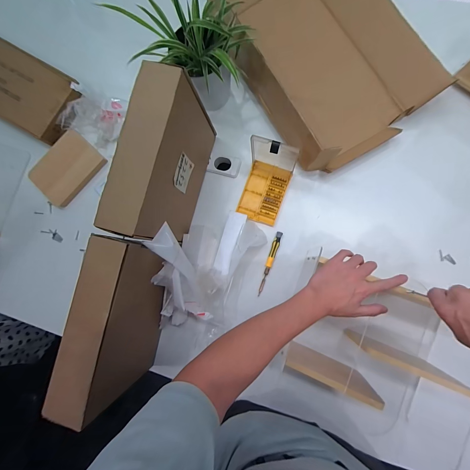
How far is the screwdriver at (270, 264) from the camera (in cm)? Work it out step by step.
Edges: (279, 231), (259, 296)
Real span parallel to the image plane ~ 18.2 cm
Span in the image = sqrt((279 - 259)**2 + (296 - 231)**2) = 68 px
Focal length ~ 250 px
Depth = focal length * real span / span in the image = 250 * 18.2 / 68 = 66.9 cm
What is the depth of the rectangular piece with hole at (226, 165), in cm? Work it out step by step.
Edges: (209, 161), (239, 169)
Real span parallel to the image plane ~ 8.9 cm
Span in the image = sqrt((239 - 209)**2 + (169 - 161)**2) = 31 px
Depth = focal length * real span / span in the image = 250 * 8.9 / 31 = 71.8 cm
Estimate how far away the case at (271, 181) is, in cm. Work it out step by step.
Edges: (277, 141), (254, 221)
Real span parallel to the image plane ~ 20.7 cm
Span in the image = sqrt((277 - 254)**2 + (221 - 141)**2) = 83 px
Depth = focal length * real span / span in the image = 250 * 20.7 / 83 = 62.3 cm
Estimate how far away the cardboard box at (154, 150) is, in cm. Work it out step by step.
Edges: (180, 67), (129, 236)
Real span parallel to the image plane ~ 40.7 cm
Span in the image = sqrt((180 - 129)**2 + (236 - 67)**2) = 177 px
Depth = focal length * real span / span in the image = 250 * 40.7 / 177 = 57.5 cm
